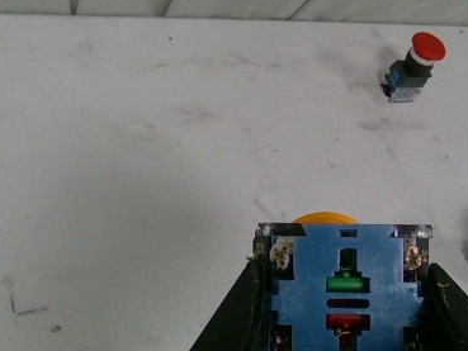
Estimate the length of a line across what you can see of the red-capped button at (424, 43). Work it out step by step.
True size ≈ 3.6 cm
Edge pixels: (415, 34), (440, 59)
Apparent size = √((440 - 415)² + (59 - 34)²) = 35 px
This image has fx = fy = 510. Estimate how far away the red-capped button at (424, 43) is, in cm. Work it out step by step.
Depth = focal length · true size / apparent size = 510 · 3.6 / 35 = 52.5 cm
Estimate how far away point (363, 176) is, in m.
0.480
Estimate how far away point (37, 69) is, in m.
0.427
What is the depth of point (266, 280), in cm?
9.2
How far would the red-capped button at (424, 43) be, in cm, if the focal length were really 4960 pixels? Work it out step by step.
Depth = focal length · true size / apparent size = 4960 · 3.6 / 35 = 510.2 cm
